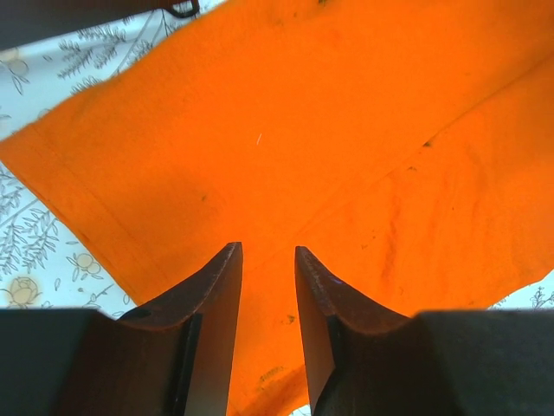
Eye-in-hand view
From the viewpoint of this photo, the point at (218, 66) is 8.1 inches away.
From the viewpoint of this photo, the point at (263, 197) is 8.9 inches away.
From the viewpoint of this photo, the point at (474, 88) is 9.2 inches away.
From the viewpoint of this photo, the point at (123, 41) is 7.9 inches away.
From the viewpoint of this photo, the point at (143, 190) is 8.4 inches away.
